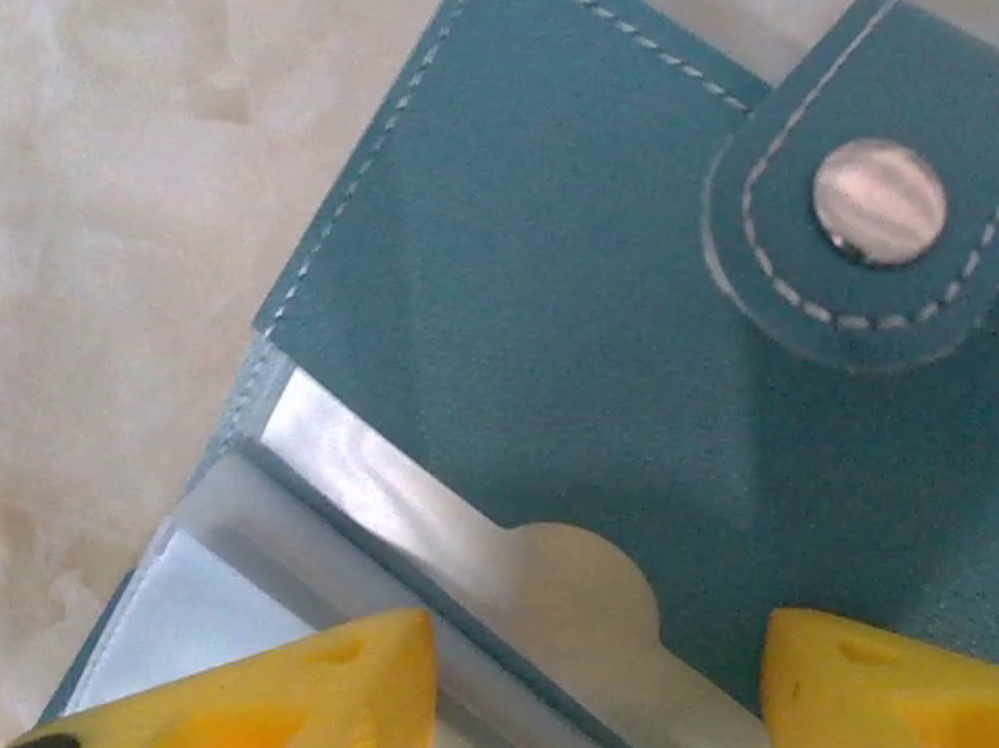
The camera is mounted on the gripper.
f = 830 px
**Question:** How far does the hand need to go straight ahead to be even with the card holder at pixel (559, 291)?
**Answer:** About 0.015 m.

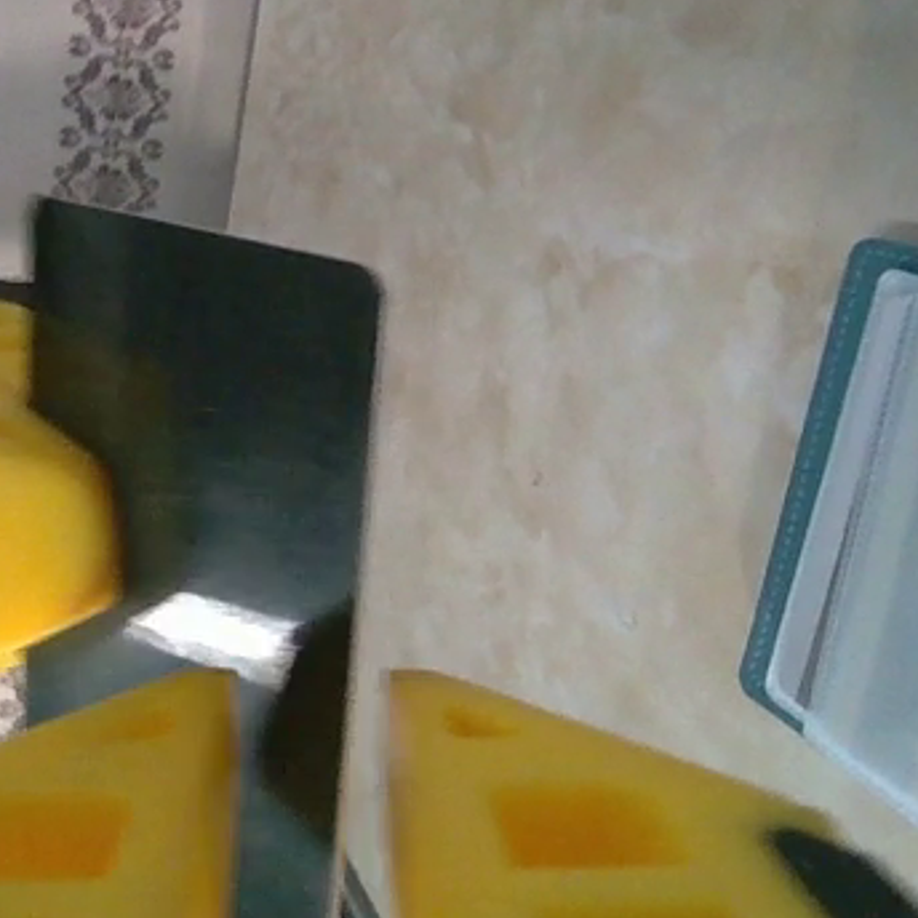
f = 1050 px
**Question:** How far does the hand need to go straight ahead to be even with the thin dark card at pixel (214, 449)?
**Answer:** About 0.012 m.

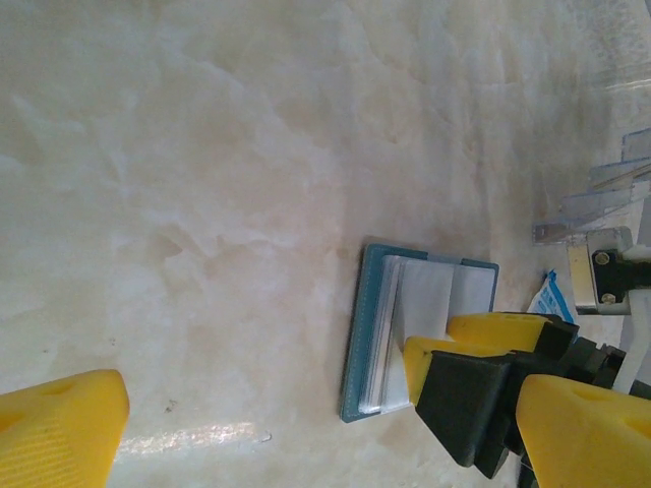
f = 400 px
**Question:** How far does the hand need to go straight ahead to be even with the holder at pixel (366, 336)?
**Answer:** About 0.116 m.

